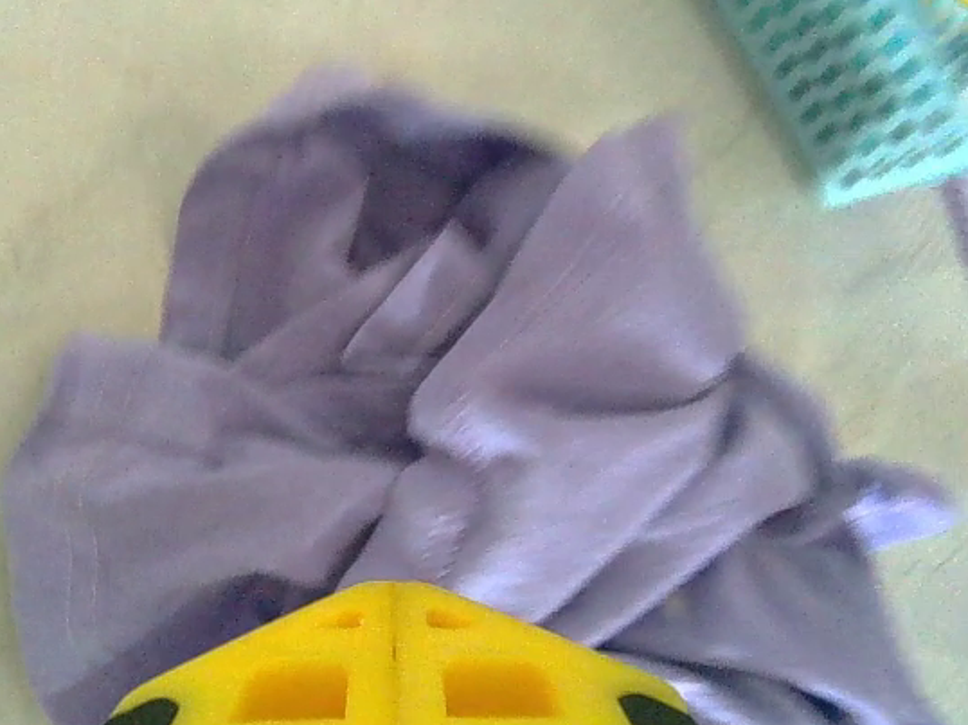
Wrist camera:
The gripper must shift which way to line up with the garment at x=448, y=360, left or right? Right.
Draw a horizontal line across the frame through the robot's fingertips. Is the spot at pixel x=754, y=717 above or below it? Below.
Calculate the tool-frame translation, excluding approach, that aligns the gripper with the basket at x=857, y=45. Right 23.5 cm, up 5.8 cm.
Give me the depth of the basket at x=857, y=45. 35.1 cm.
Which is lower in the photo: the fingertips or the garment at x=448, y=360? The fingertips.
